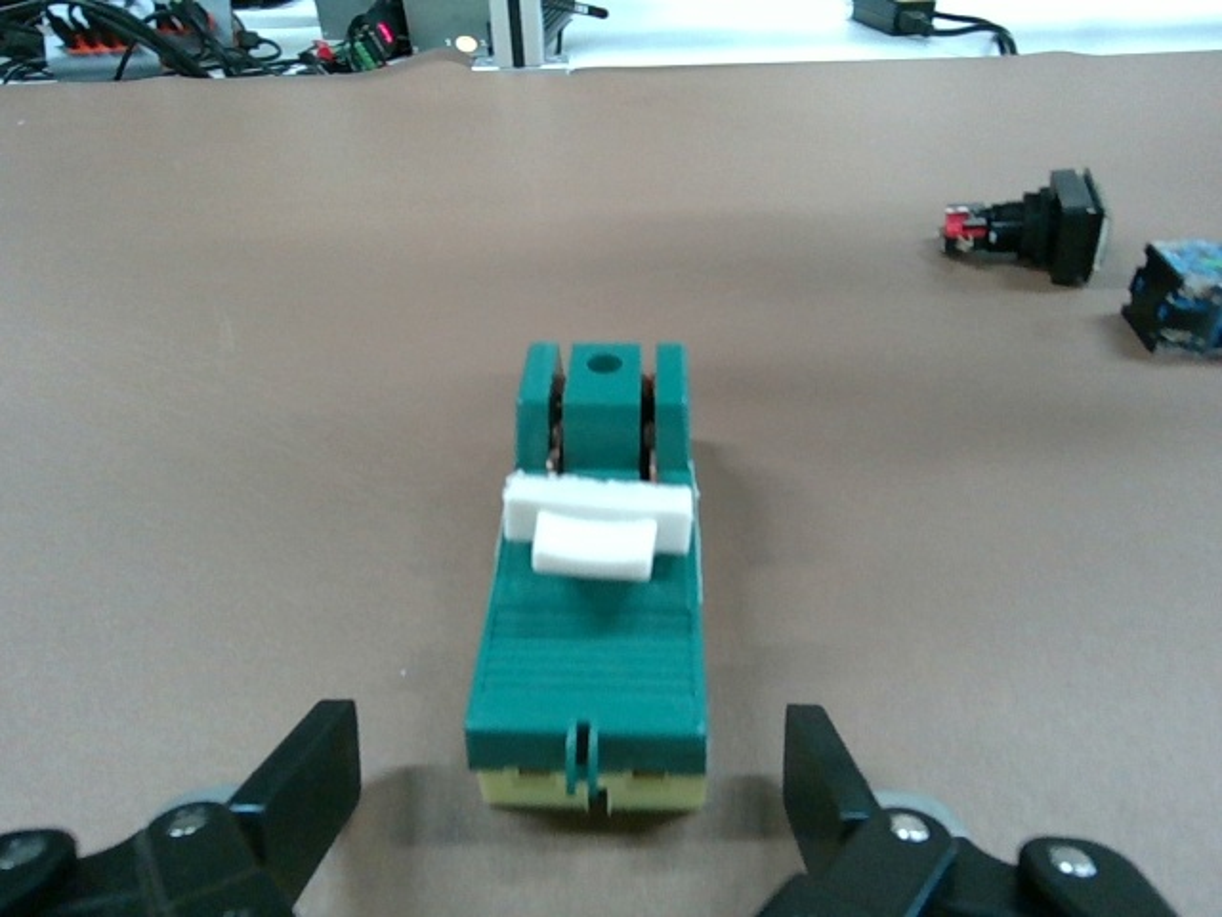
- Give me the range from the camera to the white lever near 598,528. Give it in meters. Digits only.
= 0.155
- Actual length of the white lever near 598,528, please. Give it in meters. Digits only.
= 0.041
